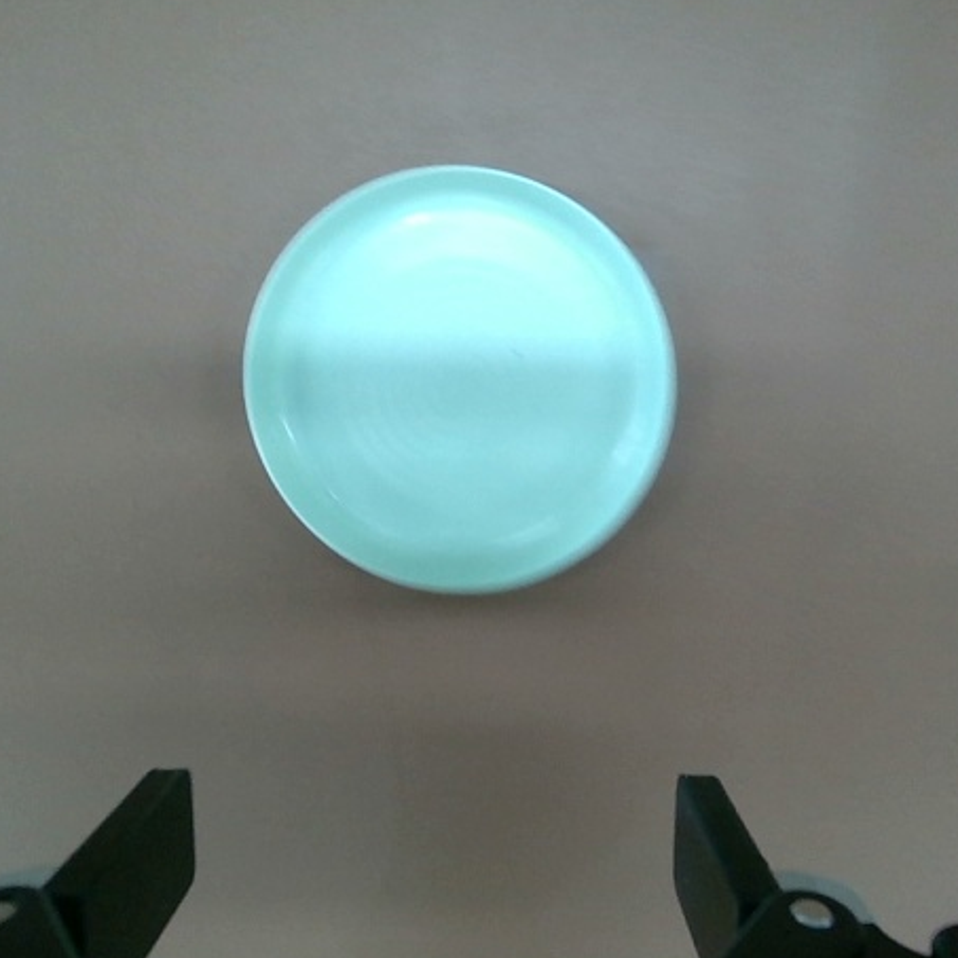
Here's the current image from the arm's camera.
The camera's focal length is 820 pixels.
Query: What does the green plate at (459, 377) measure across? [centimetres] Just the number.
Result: 18.8
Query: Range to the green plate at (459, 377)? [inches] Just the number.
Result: 14.6
